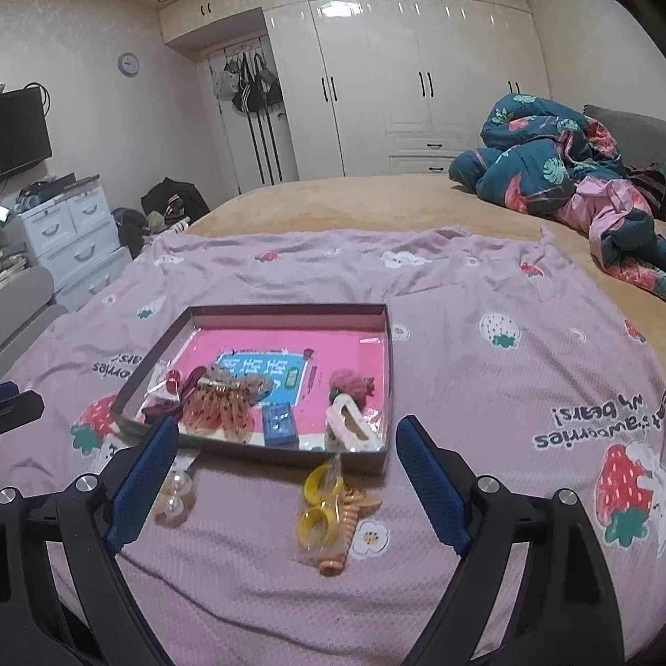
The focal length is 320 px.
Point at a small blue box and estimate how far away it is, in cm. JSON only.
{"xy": [277, 417], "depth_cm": 29.7}
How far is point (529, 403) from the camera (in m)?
0.254
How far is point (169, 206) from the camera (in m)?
2.080
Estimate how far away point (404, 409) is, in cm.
30.1
